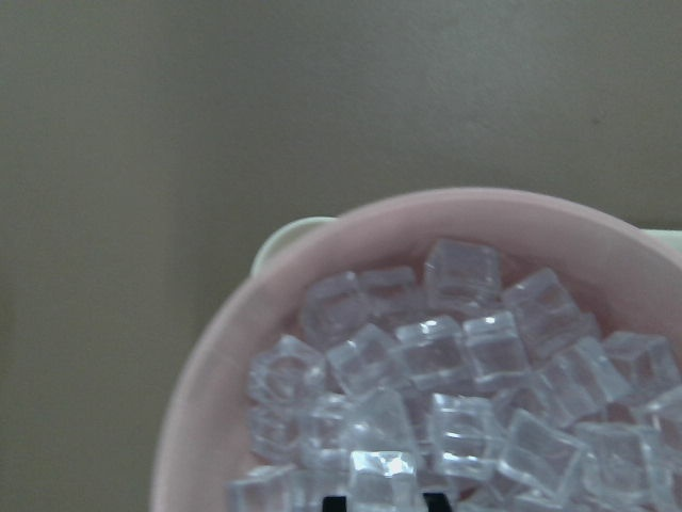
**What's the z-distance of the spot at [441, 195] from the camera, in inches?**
approximately 6.2 inches

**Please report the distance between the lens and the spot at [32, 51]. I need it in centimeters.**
approximately 27.9 centimeters

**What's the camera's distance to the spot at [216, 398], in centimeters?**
approximately 17.6 centimeters

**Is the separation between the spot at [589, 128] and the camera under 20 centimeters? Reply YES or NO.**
NO

